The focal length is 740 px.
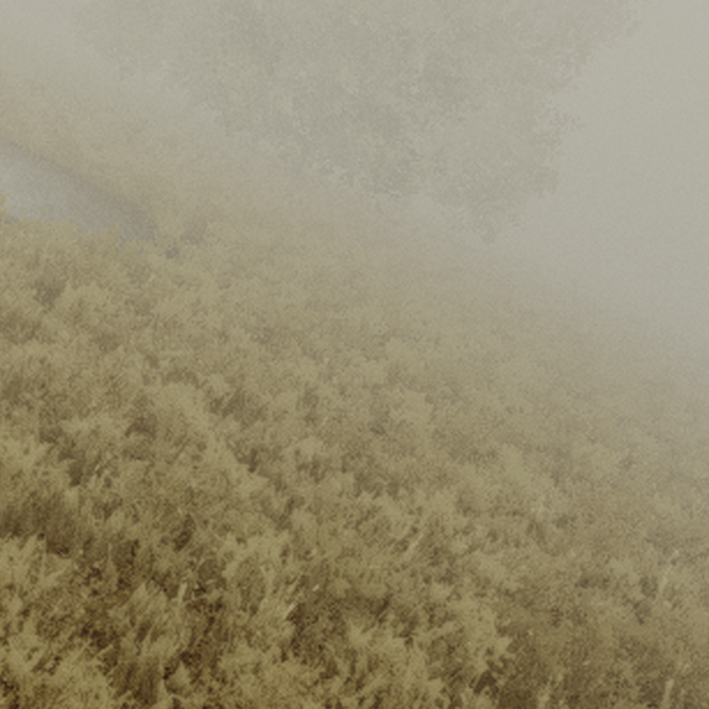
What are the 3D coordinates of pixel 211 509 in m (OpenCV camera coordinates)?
(-0.94, 0.97, 4.99)

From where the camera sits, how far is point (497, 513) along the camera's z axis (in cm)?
756

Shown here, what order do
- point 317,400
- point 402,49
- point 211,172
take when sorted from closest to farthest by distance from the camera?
point 317,400, point 211,172, point 402,49

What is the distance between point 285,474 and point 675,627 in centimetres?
342

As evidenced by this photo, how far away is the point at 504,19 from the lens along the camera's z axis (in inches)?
936

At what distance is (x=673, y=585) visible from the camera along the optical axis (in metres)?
8.18

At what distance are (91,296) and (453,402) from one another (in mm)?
5379

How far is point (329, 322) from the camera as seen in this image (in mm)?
11064

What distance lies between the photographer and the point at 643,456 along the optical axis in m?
12.0

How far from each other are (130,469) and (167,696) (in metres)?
1.84

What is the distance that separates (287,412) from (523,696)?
3396 mm

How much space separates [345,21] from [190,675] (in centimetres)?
1985

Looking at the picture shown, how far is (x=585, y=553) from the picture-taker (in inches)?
289

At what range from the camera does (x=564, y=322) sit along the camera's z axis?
2404 centimetres

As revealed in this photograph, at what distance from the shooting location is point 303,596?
4.82m

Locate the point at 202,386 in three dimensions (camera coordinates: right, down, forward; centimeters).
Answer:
(-154, 28, 755)

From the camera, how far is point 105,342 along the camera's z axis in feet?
24.1

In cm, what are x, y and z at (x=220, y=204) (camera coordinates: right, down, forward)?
(-257, -293, 1387)

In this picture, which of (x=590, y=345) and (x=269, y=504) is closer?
(x=269, y=504)

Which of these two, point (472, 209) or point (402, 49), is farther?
point (472, 209)

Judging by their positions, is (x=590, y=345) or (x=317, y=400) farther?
(x=590, y=345)

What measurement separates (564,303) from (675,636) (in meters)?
23.2

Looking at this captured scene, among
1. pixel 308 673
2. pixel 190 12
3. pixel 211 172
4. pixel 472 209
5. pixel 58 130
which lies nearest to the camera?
pixel 308 673
